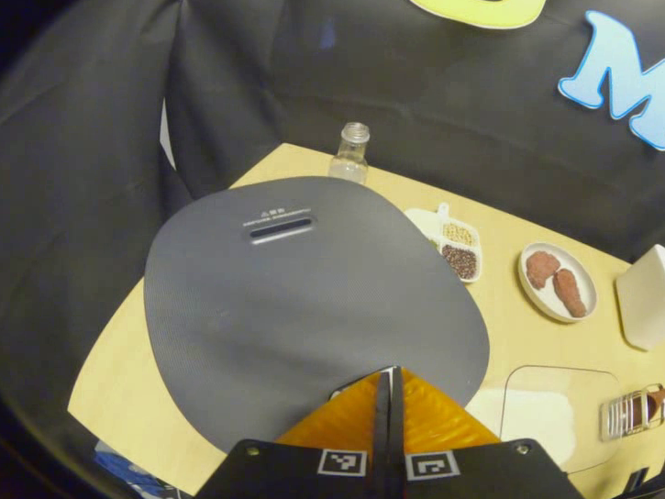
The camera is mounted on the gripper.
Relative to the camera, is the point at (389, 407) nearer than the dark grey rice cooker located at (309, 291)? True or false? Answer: true
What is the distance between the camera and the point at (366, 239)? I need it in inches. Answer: Approximately 8.7 inches.
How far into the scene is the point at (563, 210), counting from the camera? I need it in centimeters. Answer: Approximately 60.0 centimeters.
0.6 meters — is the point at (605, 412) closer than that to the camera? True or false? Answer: true
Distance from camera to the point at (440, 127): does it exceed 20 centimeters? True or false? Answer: true
